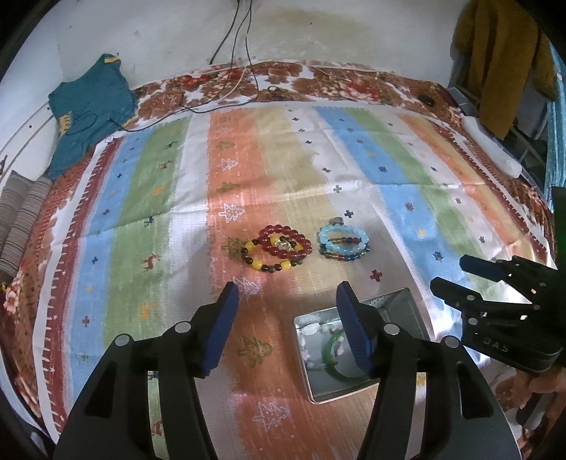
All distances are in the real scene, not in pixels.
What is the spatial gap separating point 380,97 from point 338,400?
971 mm

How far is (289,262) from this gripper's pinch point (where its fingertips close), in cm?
17.0

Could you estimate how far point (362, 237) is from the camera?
0.320m

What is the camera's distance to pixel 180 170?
15.64 inches

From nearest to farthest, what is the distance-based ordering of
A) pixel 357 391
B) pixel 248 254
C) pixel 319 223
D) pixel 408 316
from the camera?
pixel 357 391 < pixel 408 316 < pixel 248 254 < pixel 319 223

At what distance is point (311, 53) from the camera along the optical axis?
2.377ft

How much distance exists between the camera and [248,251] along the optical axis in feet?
1.003

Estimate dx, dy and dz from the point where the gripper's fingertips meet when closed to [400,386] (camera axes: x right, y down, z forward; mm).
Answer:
(34, 11, -84)

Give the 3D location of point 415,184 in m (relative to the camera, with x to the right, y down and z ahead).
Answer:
(0.288, -0.111, 0.420)

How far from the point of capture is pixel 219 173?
0.397 metres

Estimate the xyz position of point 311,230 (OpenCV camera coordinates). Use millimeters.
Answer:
(38, -5, 337)

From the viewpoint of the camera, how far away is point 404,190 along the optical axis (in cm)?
40.0

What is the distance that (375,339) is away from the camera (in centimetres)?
7.1

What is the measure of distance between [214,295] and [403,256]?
0.943 ft

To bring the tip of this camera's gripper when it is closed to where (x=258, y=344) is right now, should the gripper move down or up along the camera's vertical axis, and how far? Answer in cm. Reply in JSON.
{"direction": "down", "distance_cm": 9.5}

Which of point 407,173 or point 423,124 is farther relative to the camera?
point 423,124

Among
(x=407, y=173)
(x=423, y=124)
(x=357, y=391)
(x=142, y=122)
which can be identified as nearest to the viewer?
(x=357, y=391)

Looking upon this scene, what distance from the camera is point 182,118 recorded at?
20.78 inches

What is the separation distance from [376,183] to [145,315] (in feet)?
1.511

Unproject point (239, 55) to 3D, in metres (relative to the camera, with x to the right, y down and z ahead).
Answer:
(-0.203, -0.763, 0.687)

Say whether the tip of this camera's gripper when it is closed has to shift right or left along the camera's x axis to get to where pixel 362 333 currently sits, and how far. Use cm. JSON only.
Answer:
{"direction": "right", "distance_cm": 3.0}

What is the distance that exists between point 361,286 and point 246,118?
500 mm

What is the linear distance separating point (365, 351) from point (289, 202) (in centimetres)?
31.0

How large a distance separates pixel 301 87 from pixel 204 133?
0.439 m

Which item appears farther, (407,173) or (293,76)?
(293,76)

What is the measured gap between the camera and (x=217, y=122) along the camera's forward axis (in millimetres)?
508

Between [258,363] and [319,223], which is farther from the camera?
[319,223]
